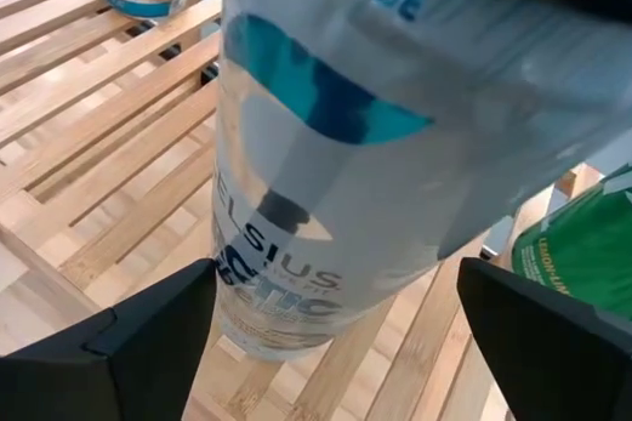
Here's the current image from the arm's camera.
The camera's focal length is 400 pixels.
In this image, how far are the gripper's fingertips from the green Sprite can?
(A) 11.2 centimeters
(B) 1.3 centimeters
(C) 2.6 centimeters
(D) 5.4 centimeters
A
